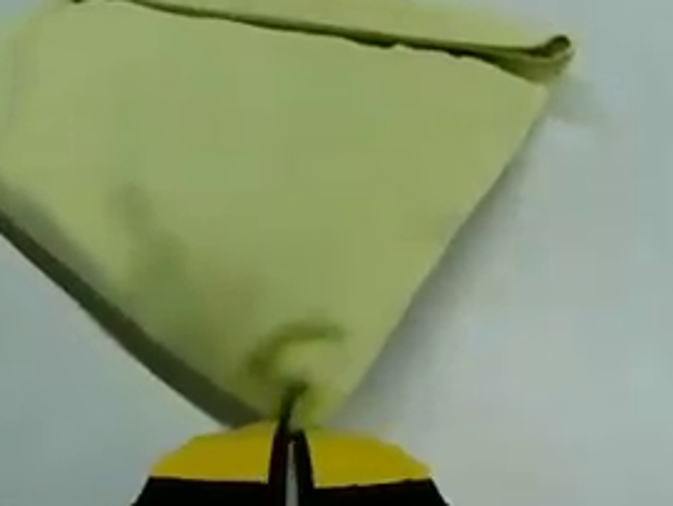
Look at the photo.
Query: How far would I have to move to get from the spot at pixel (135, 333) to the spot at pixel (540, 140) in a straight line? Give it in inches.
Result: 6.0
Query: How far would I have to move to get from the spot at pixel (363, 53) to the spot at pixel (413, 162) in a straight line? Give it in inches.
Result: 2.6
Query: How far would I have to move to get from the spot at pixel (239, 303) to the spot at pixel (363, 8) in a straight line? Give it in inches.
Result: 5.8
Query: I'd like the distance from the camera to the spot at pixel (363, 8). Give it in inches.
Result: 8.4
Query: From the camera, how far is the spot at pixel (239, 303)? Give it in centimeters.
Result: 14.0
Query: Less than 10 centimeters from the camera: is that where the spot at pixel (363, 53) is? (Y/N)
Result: N
